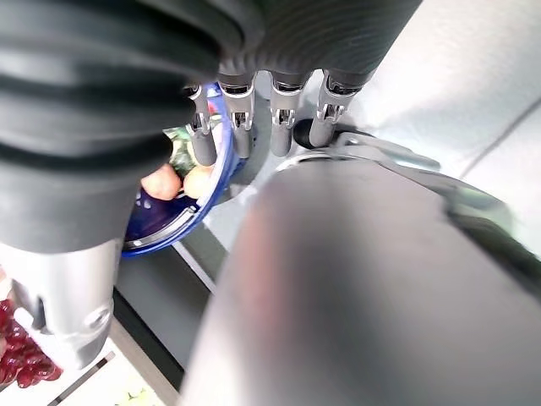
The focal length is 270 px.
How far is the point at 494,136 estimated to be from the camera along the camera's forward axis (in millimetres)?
617

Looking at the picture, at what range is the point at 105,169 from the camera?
0.067 metres

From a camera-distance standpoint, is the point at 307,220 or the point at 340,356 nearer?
the point at 340,356

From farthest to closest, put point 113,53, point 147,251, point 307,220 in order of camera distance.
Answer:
point 147,251, point 307,220, point 113,53

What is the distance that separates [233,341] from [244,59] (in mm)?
77

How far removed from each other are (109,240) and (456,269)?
0.419ft

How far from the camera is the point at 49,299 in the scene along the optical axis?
14.1 centimetres

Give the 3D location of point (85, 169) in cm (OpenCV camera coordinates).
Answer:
(-4.1, -1.1, 6.6)

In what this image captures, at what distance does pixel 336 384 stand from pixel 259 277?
0.037 m

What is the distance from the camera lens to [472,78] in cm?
59.9

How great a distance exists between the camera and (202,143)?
6.07 inches

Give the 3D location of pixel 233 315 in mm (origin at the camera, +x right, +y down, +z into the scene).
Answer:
(-7, 30, 83)

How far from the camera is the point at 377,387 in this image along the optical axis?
63 millimetres

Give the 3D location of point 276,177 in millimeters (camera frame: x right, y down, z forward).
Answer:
(12, -22, 154)

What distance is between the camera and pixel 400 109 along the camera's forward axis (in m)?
0.642

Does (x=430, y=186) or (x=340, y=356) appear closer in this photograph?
(x=340, y=356)

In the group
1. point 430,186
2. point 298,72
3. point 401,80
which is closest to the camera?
point 298,72

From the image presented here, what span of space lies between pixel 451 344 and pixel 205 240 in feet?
2.717

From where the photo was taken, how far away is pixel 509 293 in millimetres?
81

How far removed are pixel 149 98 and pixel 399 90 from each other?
724 millimetres

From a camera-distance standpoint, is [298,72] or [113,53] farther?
[298,72]

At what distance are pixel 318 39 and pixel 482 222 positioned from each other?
0.378 feet

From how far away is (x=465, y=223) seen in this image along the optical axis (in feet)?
0.388
